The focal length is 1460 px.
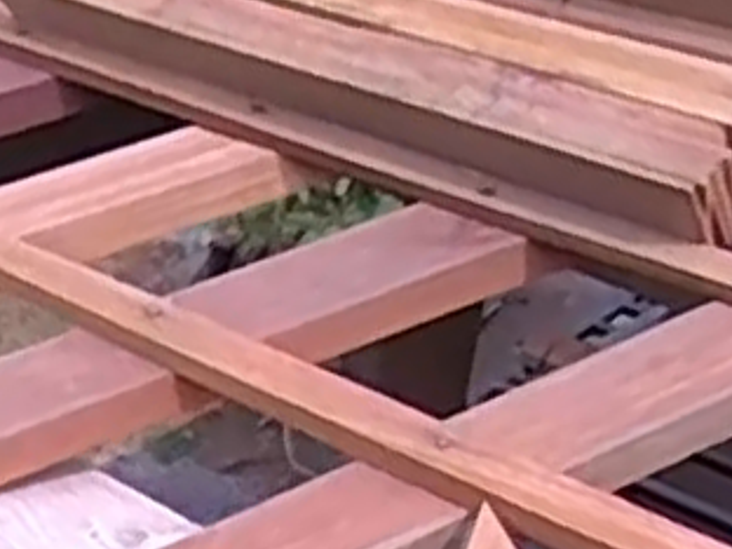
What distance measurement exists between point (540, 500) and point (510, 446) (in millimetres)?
46

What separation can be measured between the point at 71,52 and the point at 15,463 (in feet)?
1.272

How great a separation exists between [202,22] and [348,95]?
12.9cm

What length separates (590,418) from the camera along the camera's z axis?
847 mm

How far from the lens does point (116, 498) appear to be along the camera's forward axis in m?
0.956

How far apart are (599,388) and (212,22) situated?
1.266ft

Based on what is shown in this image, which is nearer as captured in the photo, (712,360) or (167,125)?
(712,360)

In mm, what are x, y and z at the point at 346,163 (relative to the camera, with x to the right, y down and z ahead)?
(-14, -79, 1031)

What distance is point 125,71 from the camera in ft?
3.726

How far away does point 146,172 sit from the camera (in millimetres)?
1028

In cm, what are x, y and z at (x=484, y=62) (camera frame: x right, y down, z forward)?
(7.8, -14.0, 96.3)

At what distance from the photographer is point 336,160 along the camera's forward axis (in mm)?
1036

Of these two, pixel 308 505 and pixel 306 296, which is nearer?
pixel 308 505

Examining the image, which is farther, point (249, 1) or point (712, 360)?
point (249, 1)

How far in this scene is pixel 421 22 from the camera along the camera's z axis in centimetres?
100.1

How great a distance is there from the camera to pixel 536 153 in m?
0.914

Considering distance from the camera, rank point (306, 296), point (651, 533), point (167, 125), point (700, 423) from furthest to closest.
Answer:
1. point (167, 125)
2. point (306, 296)
3. point (700, 423)
4. point (651, 533)

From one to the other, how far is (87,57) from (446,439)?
1.645 ft

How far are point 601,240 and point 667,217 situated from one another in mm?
47

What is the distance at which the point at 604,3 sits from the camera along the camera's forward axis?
1.055 metres

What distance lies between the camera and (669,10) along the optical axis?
1045 mm

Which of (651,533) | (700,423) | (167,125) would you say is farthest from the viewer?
(167,125)

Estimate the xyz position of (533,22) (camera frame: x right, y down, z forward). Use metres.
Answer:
(0.116, -0.175, 1.017)
